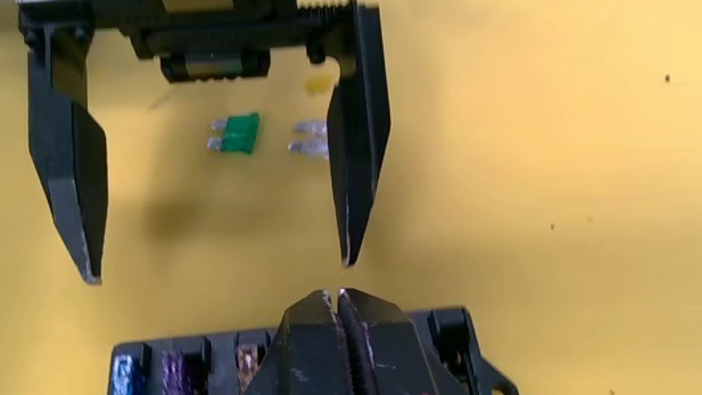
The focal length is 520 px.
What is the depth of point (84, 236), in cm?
14.5
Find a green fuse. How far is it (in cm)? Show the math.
Position in the image: (243, 133)
Endpoints: (216, 133), (258, 133)
Apparent size = 258 - 216 = 42 px
Physical size ≈ 1.7 cm
Depth = focal length × physical size / apparent size = 520 × 1.7 / 42 = 21.0 cm
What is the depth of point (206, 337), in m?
0.135
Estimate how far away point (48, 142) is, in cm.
14.4
